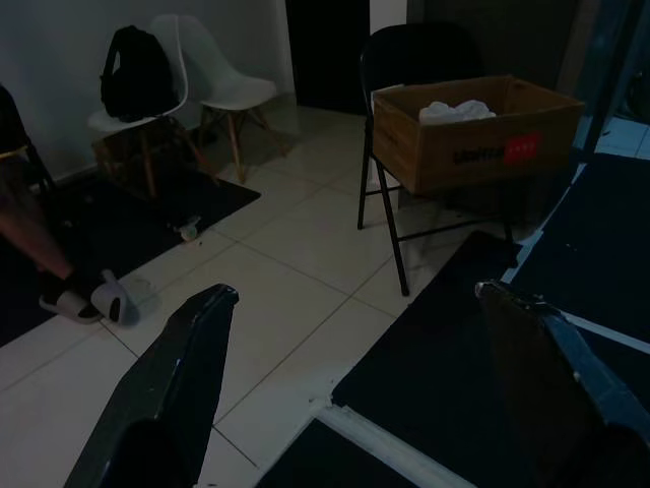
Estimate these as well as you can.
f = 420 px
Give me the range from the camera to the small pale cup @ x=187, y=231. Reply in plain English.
Maybe 157.0 cm.
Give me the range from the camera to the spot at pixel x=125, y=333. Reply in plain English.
Maybe 125.5 cm.
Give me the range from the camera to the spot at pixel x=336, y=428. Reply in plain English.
Maybe 96.5 cm.
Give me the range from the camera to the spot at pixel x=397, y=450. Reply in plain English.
Maybe 91.8 cm.
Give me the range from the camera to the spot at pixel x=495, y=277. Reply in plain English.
Maybe 131.1 cm.
